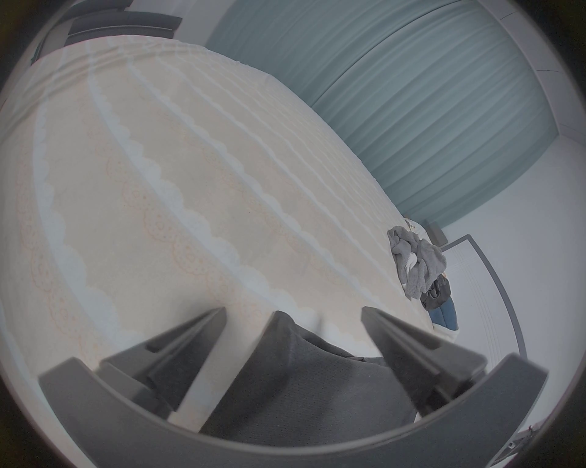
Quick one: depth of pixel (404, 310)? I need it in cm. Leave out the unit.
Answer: 26.6
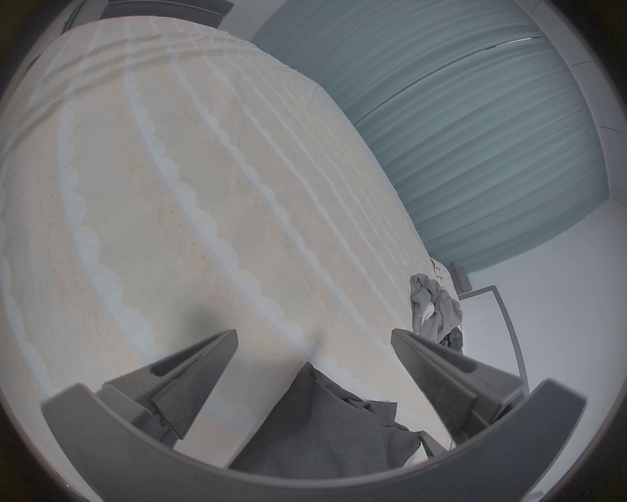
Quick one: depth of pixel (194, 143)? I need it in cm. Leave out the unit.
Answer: 12.5
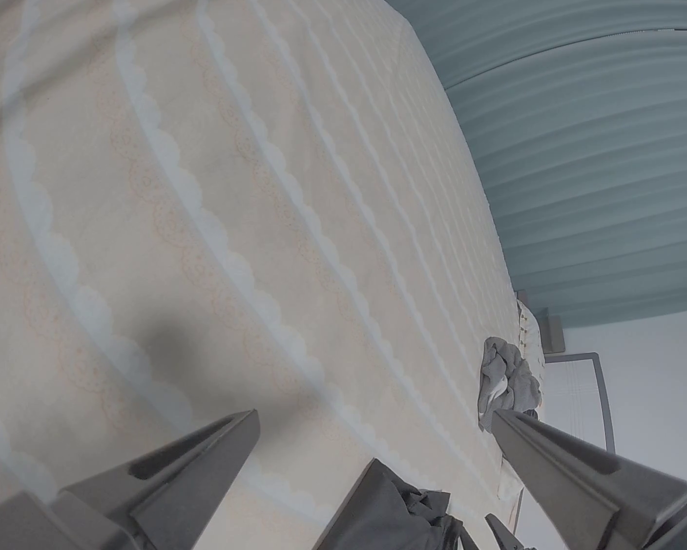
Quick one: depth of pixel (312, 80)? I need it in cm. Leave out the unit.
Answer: 23.5
